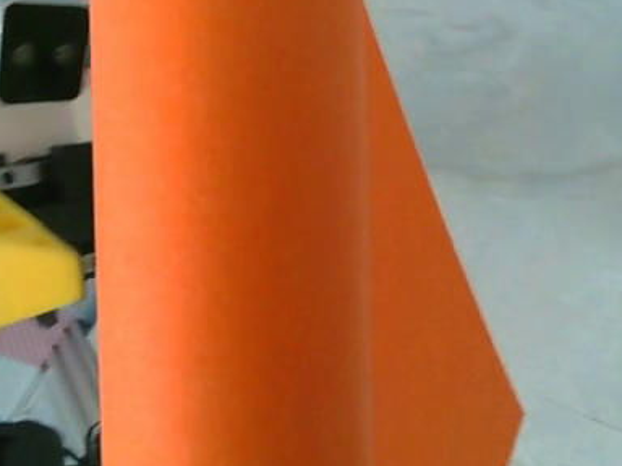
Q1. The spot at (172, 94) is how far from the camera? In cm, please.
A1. roughly 4.5 cm

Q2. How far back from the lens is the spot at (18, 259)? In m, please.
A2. roughly 0.181 m

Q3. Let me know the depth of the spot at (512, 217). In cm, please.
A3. roughly 43.5 cm

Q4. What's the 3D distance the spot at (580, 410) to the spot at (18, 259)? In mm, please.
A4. roughly 300 mm

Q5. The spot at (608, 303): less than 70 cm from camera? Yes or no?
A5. yes

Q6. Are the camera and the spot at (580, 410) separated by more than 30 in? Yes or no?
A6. no

